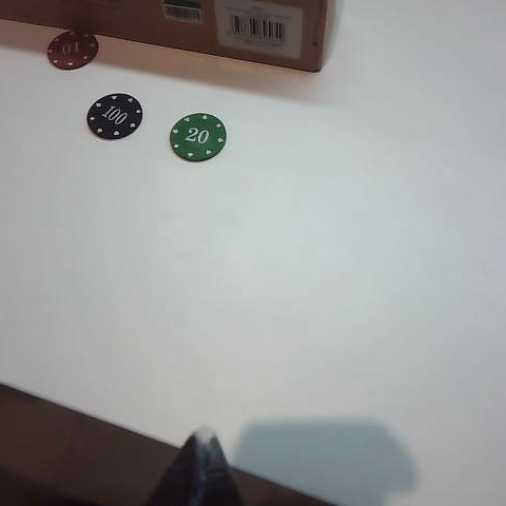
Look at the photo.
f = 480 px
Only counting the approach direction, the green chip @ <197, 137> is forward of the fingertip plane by 25.5 centimetres.
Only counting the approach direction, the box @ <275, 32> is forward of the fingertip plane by 29.2 centimetres.
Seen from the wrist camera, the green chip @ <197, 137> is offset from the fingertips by 3.0 centimetres to the left.
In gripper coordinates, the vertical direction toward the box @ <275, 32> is up.
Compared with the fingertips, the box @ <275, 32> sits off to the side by 2.2 centimetres to the right.
